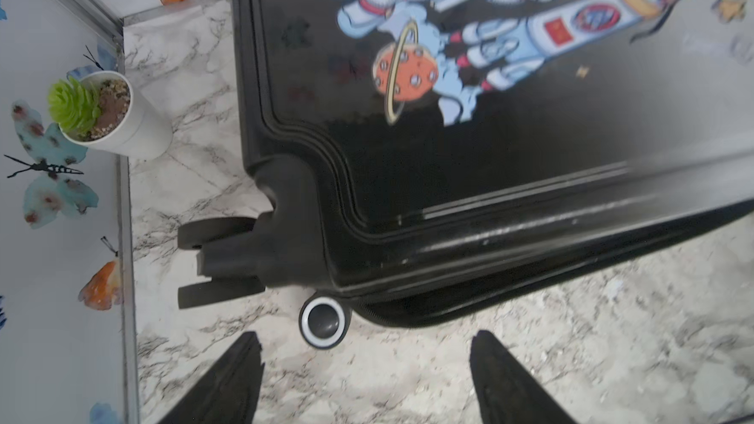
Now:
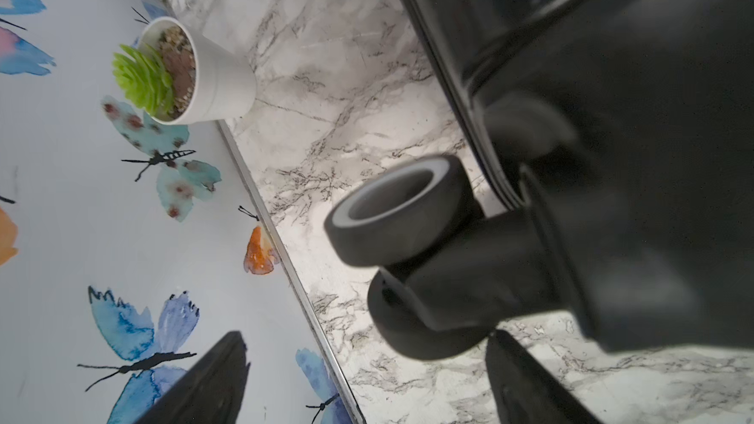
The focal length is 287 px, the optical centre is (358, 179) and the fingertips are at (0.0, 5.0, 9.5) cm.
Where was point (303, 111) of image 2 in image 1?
[202, 174]
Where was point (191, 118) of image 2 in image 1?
[99, 146]
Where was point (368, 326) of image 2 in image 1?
[187, 375]
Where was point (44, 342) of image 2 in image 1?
out of view
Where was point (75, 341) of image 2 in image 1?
out of view
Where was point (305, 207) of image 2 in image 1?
[170, 250]
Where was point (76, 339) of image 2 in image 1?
out of view
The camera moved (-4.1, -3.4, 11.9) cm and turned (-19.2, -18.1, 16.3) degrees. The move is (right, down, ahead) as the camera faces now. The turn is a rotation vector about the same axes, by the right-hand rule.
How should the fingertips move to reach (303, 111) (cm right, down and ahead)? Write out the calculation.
Match in image 1: (202, 174)
Lens distortion: small, but non-square pixels can throw off triangulation
Depth by eye ≈ 32.2 cm
Right of the camera ≈ -6.1 cm
Down from the camera ≈ -7.2 cm
Offset = (right, down, depth) - fingertips = (-6.1, -7.2, 32.2) - (0.0, 5.0, 9.5) = (-6.1, -12.2, 22.7) cm
Would the fingertips close on that exact spot? no
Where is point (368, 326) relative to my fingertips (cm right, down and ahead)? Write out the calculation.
Match in image 1: (187, 375)
Lens distortion: small
With the camera's turn undone = (187, 375) rotated by (19.2, 18.1, -16.3) degrees = (343, 265)
Disparity in y = 265 - 326 = -61 px
Pixels from centre = 265 - 179 = 86 px
Depth = (focal length * move down - pixels from centre * move ahead) / disparity = (287 * (-3.4) - 86 * 11.9) / (-61) = (-975.8 - 1023.4) / (-61) = -1999.2 / (-61) = 32.8 cm
Right of the camera ≈ 1.2 cm
Down from the camera ≈ 15.8 cm
Offset = (right, down, depth) - fingertips = (1.2, 15.8, 32.8) - (0.0, 5.0, 9.5) = (1.2, 10.8, 23.3) cm
Would the fingertips close on that exact spot? no
